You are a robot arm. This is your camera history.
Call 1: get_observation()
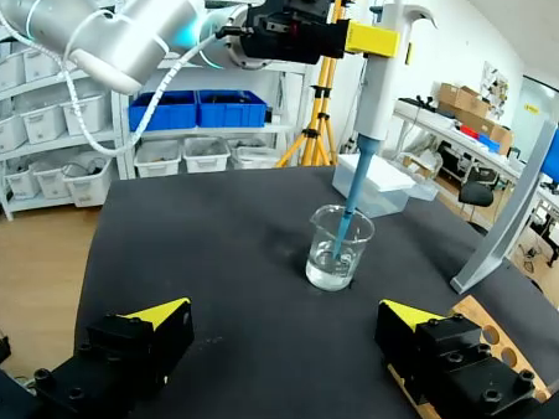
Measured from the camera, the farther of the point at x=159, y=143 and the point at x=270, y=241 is the point at x=159, y=143.
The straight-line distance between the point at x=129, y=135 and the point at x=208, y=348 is 1545 millimetres.
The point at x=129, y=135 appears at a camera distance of 1364 millimetres.
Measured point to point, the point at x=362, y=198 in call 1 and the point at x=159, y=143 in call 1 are 1732 millimetres apart.
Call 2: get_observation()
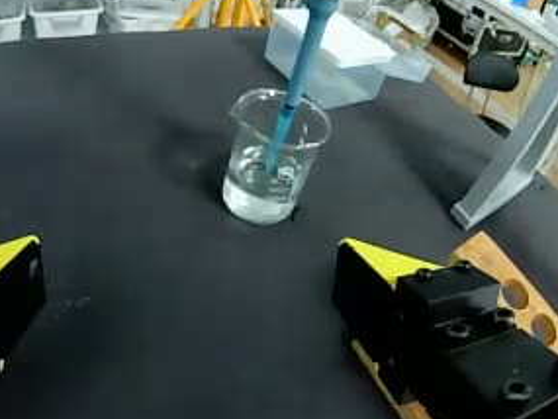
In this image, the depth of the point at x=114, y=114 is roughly 350 millimetres.
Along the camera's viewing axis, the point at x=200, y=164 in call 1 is 1623 millimetres out.
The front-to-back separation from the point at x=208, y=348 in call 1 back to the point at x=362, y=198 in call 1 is 232 millimetres.
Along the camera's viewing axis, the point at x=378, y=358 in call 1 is 219 millimetres out.
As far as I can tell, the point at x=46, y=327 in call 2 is 206 millimetres from the camera.
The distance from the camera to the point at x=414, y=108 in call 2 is 507 millimetres.
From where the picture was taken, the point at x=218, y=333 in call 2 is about 244 millimetres away.
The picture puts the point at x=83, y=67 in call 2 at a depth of 385 millimetres.
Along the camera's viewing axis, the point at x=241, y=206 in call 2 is 301 millimetres out.
